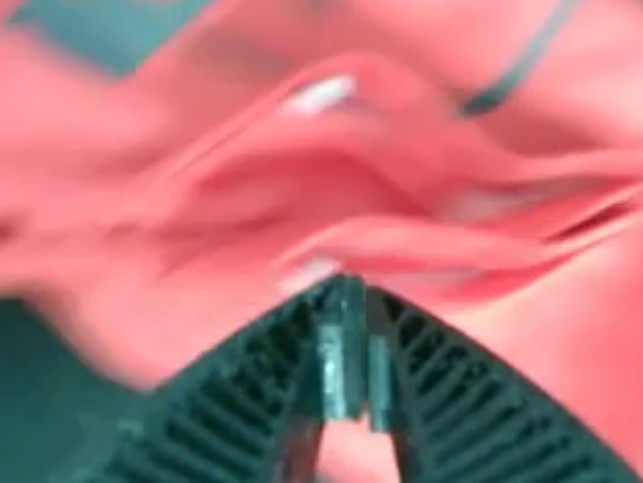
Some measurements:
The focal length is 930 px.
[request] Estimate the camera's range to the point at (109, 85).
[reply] 0.203 m
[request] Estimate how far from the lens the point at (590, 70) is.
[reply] 0.192 m
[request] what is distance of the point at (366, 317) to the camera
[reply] 0.126 m
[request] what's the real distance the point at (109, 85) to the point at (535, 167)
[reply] 0.093 m
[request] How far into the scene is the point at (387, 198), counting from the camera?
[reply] 0.191 m
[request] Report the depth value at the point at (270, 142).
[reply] 0.190 m
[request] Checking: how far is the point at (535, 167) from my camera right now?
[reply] 0.194 m
